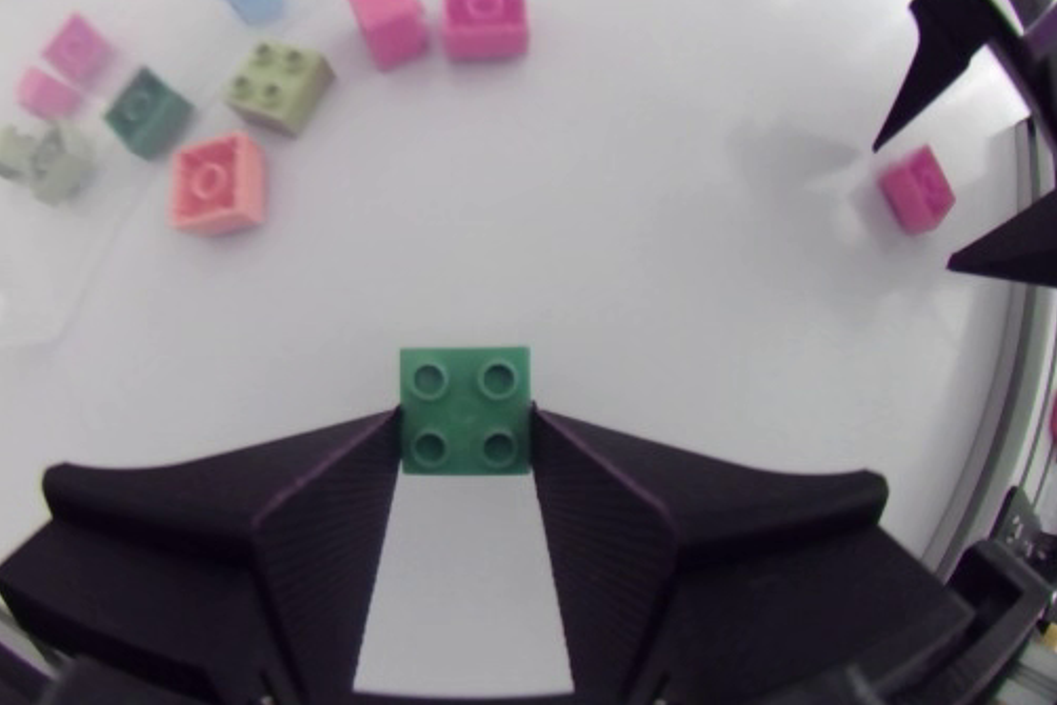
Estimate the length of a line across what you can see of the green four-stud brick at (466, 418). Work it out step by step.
Actual span ≈ 2.9 cm
Opposite edges: (466, 348), (466, 474)
Span in pixels = 474 − 348 = 126 px
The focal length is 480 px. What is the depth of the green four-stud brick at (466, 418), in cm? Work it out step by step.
Depth = focal length × actual span / span in pixels = 480 × 2.9 / 126 = 11.0 cm
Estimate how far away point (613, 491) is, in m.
0.059
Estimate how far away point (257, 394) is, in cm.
16.3
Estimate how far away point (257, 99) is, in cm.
15.8
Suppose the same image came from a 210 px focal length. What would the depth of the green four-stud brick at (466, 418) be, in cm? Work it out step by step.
Depth = focal length × actual span / span in pixels = 210 × 2.9 / 126 = 4.8 cm
